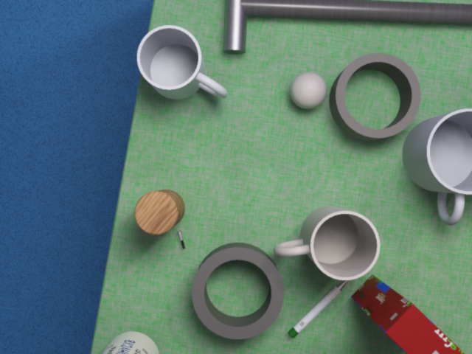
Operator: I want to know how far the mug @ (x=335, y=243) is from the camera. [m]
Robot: Maybe 0.711 m.
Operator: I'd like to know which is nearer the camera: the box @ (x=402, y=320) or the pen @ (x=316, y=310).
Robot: The box is nearer the lens.
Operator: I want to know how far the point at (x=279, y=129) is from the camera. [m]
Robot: Around 0.714 m.
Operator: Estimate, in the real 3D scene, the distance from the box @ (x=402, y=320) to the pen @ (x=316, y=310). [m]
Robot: roughly 0.169 m
